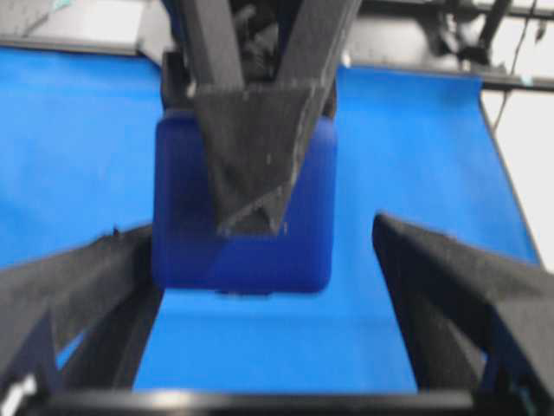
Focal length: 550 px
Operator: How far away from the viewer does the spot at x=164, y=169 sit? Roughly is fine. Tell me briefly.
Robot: Somewhere near 11 cm.
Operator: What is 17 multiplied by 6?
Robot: 102
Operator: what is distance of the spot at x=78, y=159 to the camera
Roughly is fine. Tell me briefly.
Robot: About 54 cm.
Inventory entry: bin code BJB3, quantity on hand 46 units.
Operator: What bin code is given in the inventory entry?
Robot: BJB3
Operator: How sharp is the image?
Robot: Somewhat blurry and low in detail
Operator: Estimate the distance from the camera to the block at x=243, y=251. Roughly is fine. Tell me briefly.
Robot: It's about 11 cm away.
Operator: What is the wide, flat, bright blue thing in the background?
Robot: It looks like a bright blue sheet or mat covering the surface.
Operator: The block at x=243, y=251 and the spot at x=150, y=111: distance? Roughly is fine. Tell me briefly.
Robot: approx 51 cm
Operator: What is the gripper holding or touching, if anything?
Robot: It seems to be holding or touching a dark blue block.
